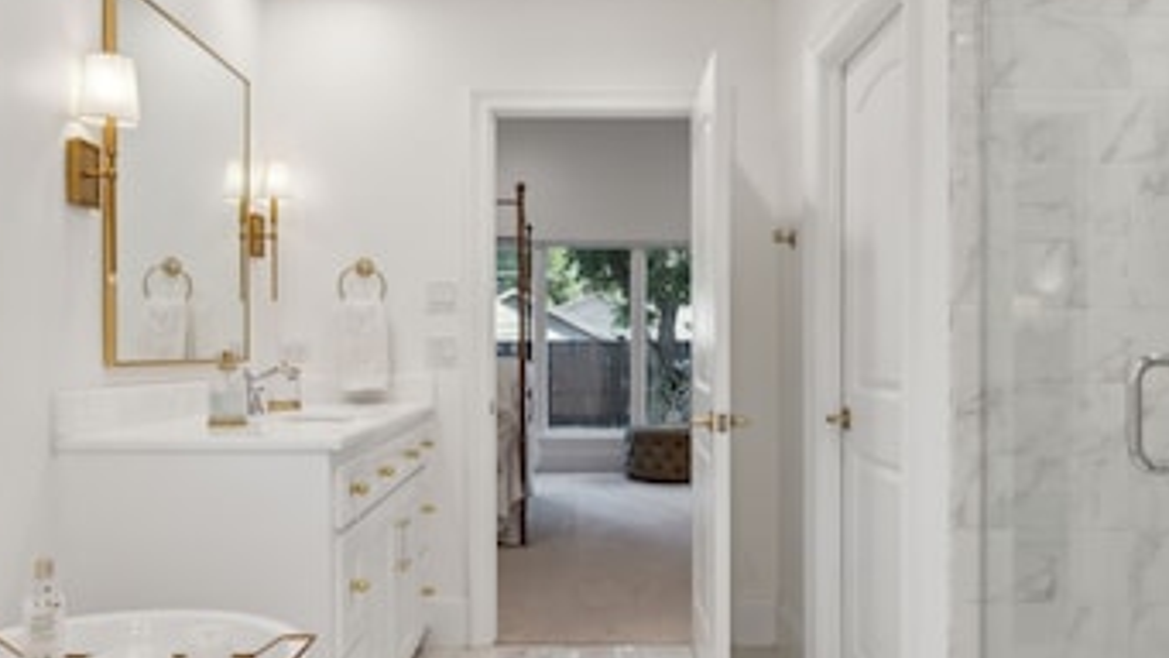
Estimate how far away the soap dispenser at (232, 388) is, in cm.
272.7
